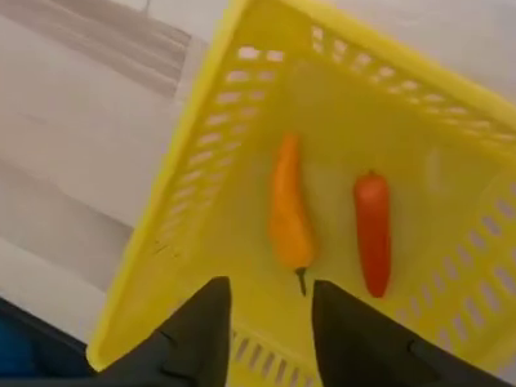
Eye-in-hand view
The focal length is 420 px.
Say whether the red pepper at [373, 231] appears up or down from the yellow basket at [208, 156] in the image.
down
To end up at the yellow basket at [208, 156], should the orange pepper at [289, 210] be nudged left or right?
left
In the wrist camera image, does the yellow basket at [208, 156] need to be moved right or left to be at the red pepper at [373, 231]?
right
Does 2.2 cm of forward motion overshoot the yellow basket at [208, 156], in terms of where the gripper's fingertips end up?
no
